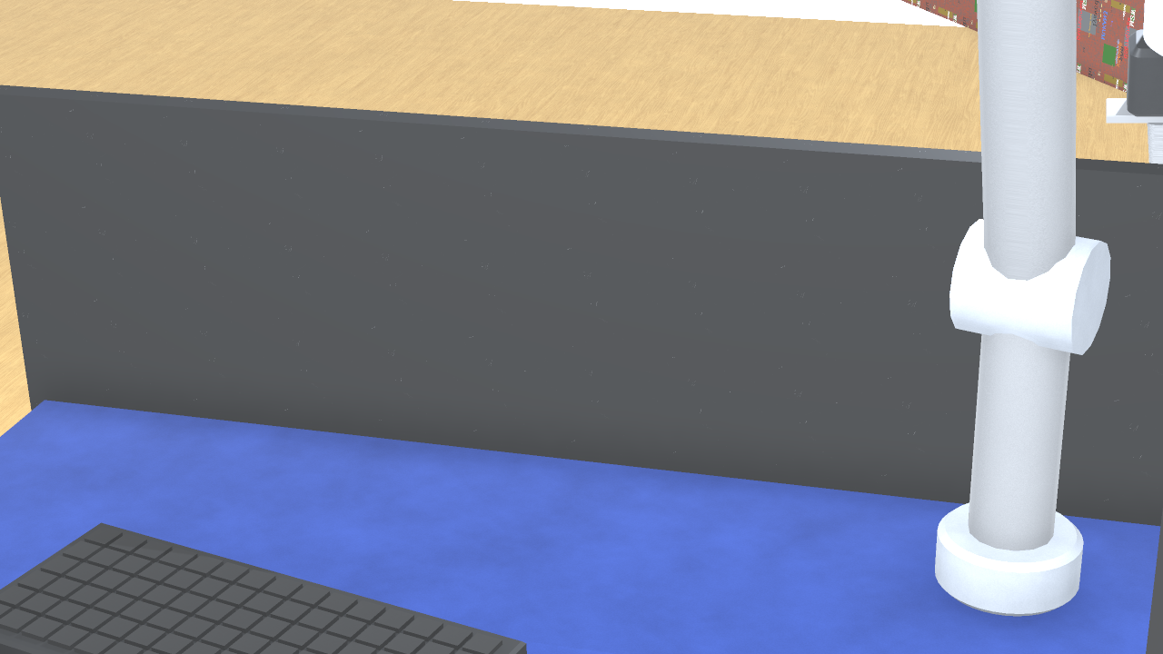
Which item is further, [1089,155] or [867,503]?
[1089,155]

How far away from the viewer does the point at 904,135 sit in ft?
14.062

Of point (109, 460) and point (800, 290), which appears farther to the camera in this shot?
point (109, 460)

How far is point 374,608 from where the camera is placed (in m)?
1.089

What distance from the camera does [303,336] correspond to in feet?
4.283

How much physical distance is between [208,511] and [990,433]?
49.2 centimetres

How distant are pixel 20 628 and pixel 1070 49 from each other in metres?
0.644

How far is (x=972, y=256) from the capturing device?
1.047 metres

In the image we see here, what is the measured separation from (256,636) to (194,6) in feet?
15.126

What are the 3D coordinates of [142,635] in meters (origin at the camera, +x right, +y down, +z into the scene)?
(-0.242, 0.170, 1.068)

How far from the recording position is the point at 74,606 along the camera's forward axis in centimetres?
109.7

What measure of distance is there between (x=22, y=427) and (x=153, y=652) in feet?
1.145

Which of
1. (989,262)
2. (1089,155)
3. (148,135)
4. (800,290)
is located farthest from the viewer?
(1089,155)

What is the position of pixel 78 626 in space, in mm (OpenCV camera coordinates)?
(-280, 167, 1079)

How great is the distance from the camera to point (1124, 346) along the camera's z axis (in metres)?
1.153

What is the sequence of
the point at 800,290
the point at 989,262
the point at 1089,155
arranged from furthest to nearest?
the point at 1089,155
the point at 800,290
the point at 989,262

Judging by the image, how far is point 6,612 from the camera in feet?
3.589

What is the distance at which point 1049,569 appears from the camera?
3.570 ft

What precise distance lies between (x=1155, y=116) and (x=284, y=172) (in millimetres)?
575

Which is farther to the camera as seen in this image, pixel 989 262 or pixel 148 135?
pixel 148 135

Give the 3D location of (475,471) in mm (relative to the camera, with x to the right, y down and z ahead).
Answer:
(-70, 95, 1273)

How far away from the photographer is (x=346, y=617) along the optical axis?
3.561ft

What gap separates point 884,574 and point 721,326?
187 mm
